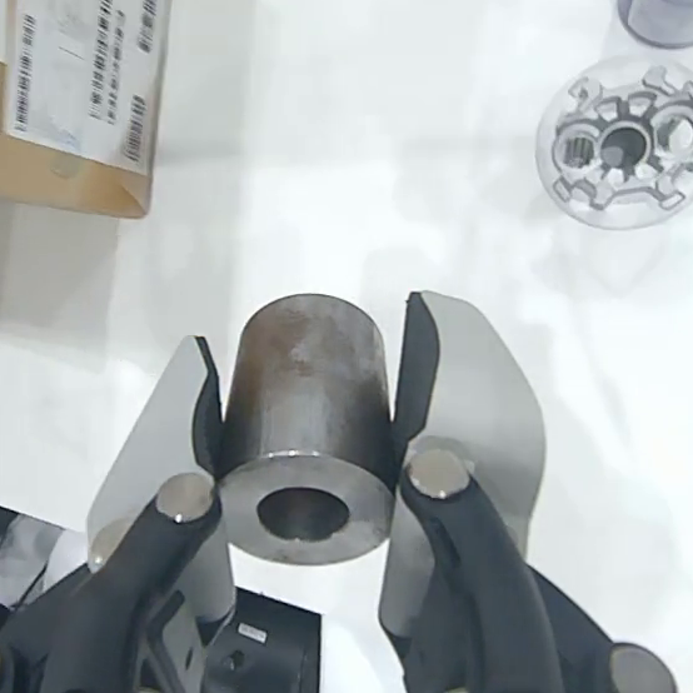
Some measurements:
Q: How long does the dull grey steel hollow cylinder measure from end to end? Reply in plain English.
A: 52 mm, roughly.
Q: Please give distance of the silver slotted disc near (628, 143) from the dull grey steel hollow cylinder near (305, 445). Reply in plain English.
A: 174 mm
Q: Does the width of the dull grey steel hollow cylinder exceed 60 mm?
A: No
